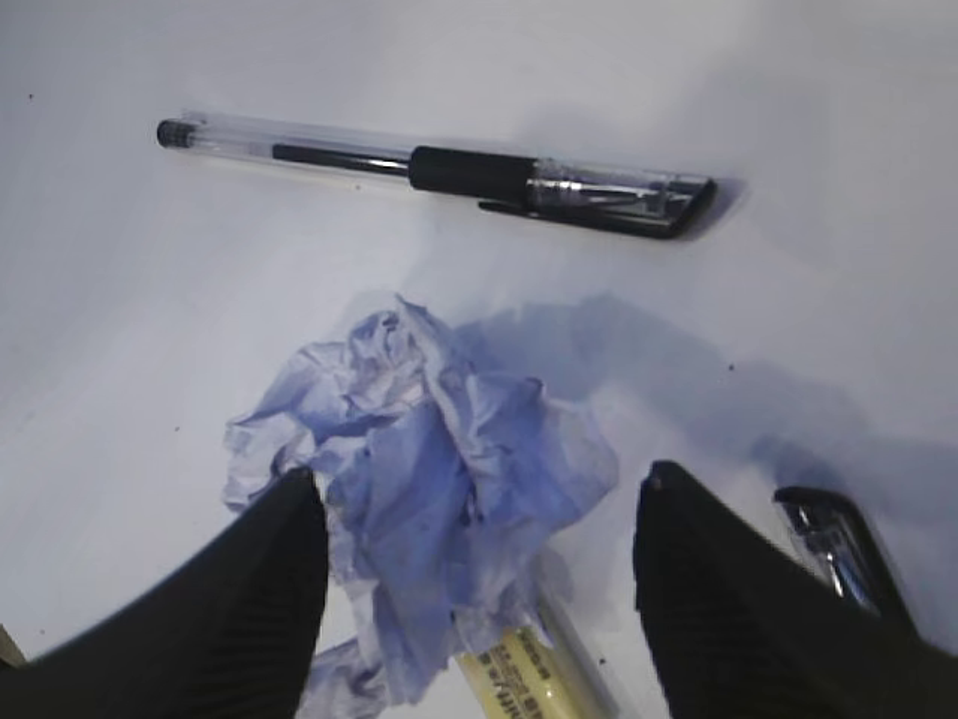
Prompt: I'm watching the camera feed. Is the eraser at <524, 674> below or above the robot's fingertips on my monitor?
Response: below

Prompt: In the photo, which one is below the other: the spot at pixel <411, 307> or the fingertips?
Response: the fingertips

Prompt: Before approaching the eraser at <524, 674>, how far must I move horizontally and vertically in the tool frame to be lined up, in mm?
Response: 11 mm to the right, 61 mm down

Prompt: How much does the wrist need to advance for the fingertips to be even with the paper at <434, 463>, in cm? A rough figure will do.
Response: 1 cm

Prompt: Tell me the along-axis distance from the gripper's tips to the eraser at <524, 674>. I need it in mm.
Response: 15 mm

